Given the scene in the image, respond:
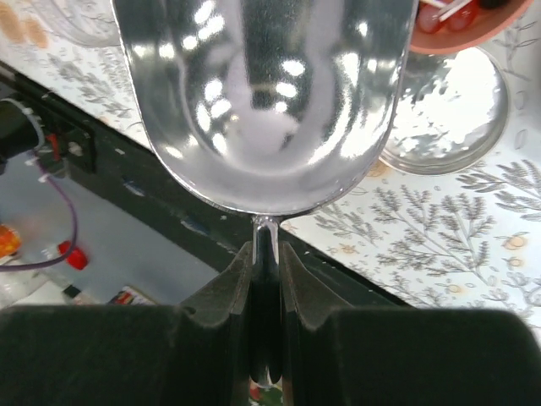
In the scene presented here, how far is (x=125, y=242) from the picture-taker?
1.690ft

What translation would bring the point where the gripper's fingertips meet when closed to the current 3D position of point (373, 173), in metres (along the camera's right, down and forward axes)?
(0.082, -0.045, 0.110)

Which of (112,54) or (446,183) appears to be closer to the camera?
(446,183)

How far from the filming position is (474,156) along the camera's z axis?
219 millimetres

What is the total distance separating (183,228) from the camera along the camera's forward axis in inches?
16.45

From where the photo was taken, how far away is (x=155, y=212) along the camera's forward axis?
0.428m

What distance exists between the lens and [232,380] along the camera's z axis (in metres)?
0.063

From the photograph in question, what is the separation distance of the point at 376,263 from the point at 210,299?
10.08 inches

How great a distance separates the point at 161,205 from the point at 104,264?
0.276 meters

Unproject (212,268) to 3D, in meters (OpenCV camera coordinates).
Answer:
(-0.078, 0.082, 0.444)

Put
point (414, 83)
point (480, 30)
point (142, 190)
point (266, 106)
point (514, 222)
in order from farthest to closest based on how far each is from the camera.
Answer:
1. point (142, 190)
2. point (514, 222)
3. point (414, 83)
4. point (480, 30)
5. point (266, 106)

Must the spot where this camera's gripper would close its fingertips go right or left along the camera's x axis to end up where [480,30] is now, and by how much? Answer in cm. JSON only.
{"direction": "right", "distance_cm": 10.1}

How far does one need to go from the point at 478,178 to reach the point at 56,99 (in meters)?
0.443

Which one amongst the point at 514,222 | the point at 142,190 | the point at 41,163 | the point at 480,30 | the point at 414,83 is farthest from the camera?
the point at 41,163

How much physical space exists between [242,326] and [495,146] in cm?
21.1

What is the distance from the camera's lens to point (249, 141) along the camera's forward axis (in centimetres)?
9.0

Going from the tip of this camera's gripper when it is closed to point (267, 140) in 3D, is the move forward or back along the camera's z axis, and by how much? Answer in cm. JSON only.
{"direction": "back", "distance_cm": 5.9}

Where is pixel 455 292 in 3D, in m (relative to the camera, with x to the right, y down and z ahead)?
(0.162, 0.075, 0.289)

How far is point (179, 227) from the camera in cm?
42.0

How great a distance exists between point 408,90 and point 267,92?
0.163m

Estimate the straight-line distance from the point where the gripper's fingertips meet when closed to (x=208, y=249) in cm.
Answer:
28.3

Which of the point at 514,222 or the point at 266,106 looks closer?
the point at 266,106

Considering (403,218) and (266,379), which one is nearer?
(266,379)

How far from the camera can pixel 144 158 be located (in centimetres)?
37.8

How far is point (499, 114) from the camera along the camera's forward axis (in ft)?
0.655

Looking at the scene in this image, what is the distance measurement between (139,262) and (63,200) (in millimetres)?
158

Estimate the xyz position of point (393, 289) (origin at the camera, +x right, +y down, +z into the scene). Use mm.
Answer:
(119, 80, 320)
